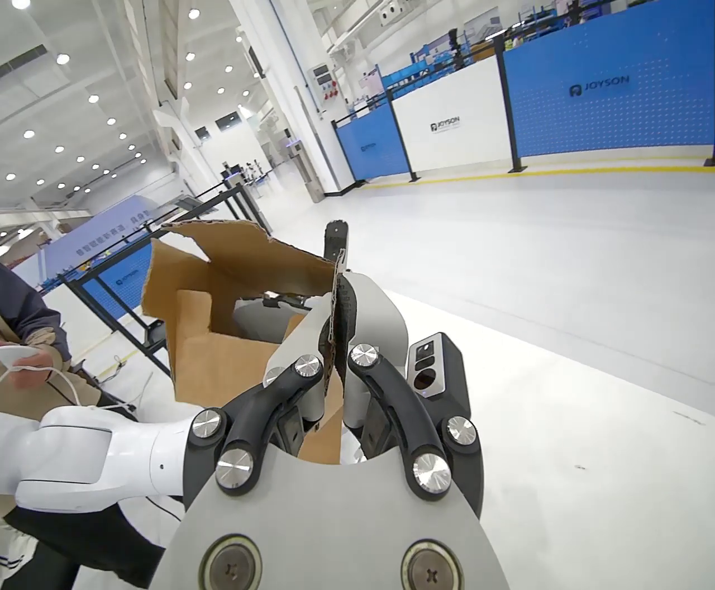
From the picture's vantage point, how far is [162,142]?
545.0cm

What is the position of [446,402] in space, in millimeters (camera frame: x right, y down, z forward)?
(67, 69, 168)

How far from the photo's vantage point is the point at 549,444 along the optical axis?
0.337 meters

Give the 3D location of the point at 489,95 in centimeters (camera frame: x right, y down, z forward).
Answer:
(143.1, -189.6, 242.0)

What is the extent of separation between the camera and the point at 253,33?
3.357 m

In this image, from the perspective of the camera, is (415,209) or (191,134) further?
(191,134)

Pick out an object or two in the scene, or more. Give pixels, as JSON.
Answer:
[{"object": "carton", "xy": [195, 346]}]

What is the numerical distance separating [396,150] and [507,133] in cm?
145.5

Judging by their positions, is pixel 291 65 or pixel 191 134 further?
pixel 191 134

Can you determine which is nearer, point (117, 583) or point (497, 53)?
point (117, 583)

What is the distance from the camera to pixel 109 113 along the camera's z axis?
16.109 ft

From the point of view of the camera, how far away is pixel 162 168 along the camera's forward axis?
19.069 feet

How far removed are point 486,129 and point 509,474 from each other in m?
3.253

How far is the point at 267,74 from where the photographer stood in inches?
146.92

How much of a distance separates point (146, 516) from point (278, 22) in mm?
4971

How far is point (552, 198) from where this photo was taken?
197.8cm

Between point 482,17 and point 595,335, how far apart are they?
5.100 m

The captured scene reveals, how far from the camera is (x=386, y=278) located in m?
2.115
